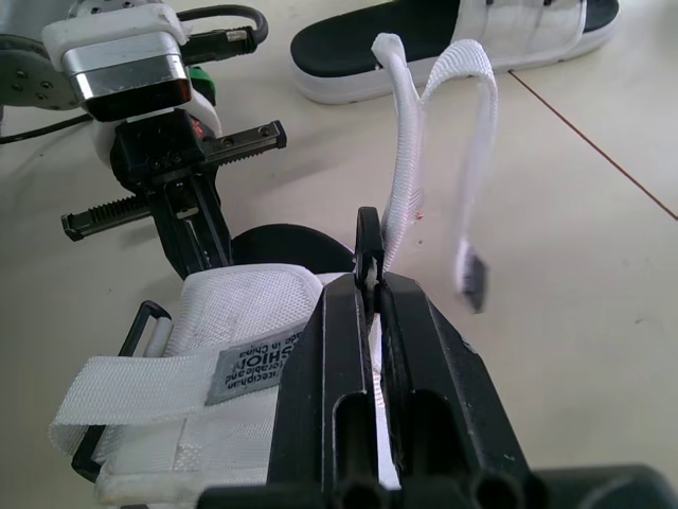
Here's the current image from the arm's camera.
Query: How much more remote from the camera is pixel (177, 481) than pixel (284, 428) in centimeters?
Result: About 5.5 centimeters
Query: Could you check if pixel (6, 245) is closer to the camera than 39 centimeters?
Result: Yes
Query: What's the distance to pixel (320, 351) from the camera position in centimeters?
Result: About 7.1 centimeters
Query: How much further from the camera does pixel (279, 224) appear to be than pixel (179, 316) in centimeters?
Result: About 6.8 centimeters
